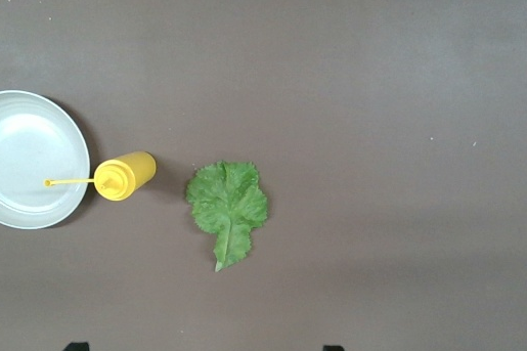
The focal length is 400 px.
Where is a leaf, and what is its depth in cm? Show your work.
Position in the image: (227, 201)
Edge pixels: (212, 164), (248, 250)
Apparent size = √((248 − 212)² + (250 − 164)²) = 93 px
True size ≈ 14.1 cm
Depth = focal length × true size / apparent size = 400 × 14.1 / 93 = 60.6 cm
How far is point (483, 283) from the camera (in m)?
0.628
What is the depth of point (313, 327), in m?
0.646
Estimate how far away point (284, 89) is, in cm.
56.5
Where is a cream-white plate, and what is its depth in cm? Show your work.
Position in the image: (15, 141)
Edge pixels: (20, 91), (20, 228)
Apparent size = 228 − 91 = 137 px
True size ≈ 19.8 cm
Depth = focal length × true size / apparent size = 400 × 19.8 / 137 = 57.8 cm
